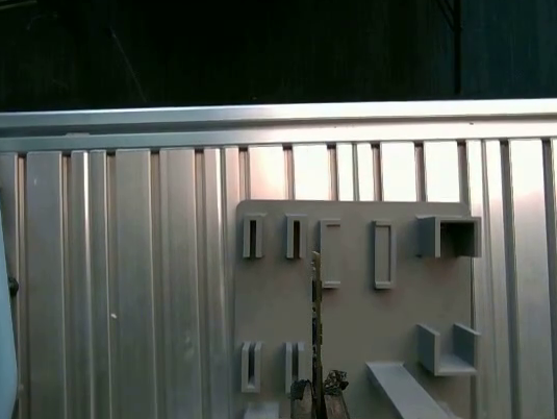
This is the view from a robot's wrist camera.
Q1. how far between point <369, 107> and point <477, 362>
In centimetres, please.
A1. Approximately 23.3 cm.

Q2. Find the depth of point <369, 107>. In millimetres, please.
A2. Approximately 374 mm.

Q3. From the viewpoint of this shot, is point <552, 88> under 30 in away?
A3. No.

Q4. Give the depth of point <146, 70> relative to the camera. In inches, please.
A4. Approximately 47.7 in.

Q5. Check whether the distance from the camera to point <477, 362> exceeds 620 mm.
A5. No.

